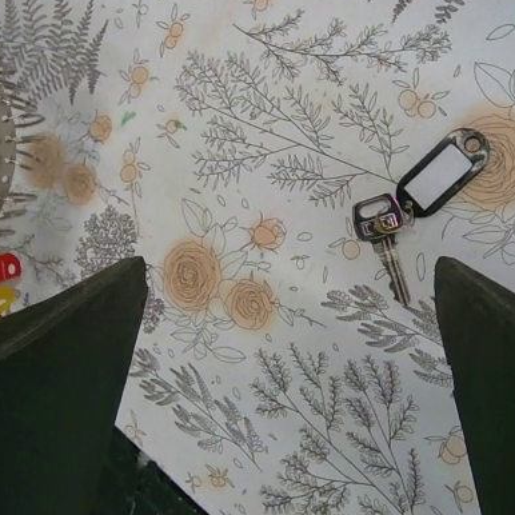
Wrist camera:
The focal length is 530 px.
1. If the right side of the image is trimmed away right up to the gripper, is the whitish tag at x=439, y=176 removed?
Yes.
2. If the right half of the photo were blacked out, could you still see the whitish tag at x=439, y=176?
No.
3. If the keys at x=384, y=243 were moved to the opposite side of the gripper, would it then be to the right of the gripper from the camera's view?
No.
